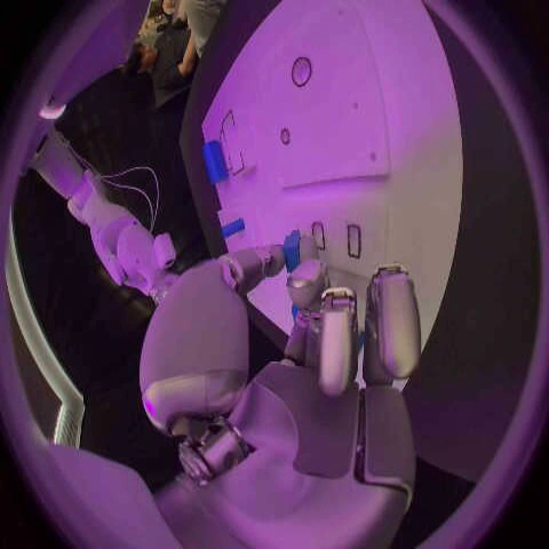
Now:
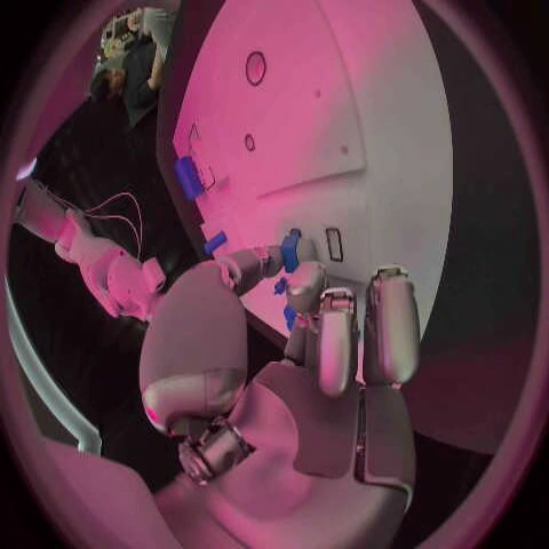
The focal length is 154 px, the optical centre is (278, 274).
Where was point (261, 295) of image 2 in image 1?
[270, 289]
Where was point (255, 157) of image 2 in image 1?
[289, 150]
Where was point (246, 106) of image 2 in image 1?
[287, 103]
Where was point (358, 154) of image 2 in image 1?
[384, 162]
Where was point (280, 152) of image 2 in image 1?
[314, 150]
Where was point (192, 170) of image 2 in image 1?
[219, 156]
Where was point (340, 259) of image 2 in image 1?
[357, 255]
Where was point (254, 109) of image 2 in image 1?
[294, 107]
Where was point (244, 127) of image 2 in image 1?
[281, 122]
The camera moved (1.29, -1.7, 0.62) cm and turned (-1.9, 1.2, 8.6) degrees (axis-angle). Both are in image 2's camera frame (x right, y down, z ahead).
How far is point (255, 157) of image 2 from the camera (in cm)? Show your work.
Same point in image 1: (289, 150)
Lens distortion: too large to triangulate
Depth by eye ≈ 12.1 cm
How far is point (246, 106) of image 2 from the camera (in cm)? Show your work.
Same point in image 1: (287, 103)
Lens distortion: too large to triangulate
Depth by eye ≈ 9.8 cm
